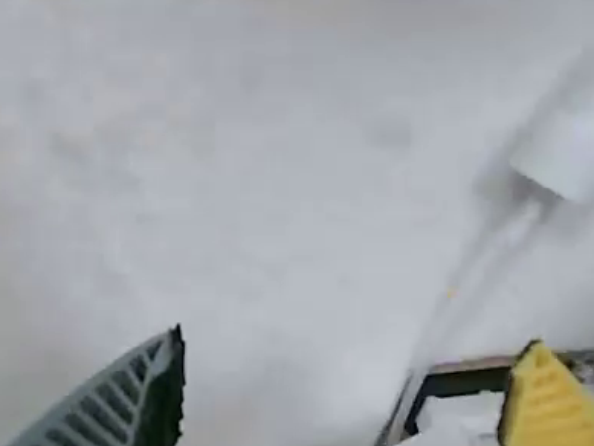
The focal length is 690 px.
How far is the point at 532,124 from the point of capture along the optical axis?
7.75 inches

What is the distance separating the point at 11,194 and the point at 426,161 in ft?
0.409

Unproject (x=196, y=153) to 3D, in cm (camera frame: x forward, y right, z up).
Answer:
(20.2, -3.0, 2.0)

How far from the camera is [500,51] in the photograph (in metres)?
0.194

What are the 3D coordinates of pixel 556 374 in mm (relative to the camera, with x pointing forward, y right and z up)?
(117, 43, -25)

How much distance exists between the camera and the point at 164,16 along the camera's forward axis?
0.641 ft

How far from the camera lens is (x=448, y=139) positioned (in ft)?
0.650

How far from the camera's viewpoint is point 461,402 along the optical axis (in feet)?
0.677

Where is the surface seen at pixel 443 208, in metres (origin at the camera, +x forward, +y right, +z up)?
(0.202, 0.042, 0.004)

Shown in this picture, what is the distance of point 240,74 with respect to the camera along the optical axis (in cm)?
19.7

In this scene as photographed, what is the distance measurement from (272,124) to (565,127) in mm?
80

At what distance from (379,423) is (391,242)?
5.8 centimetres

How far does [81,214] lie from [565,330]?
148mm

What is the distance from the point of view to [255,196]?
203 millimetres

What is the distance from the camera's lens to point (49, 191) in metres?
0.205

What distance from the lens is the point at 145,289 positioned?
210 millimetres

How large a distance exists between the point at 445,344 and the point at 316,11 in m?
0.104

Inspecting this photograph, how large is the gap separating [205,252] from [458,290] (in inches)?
2.99
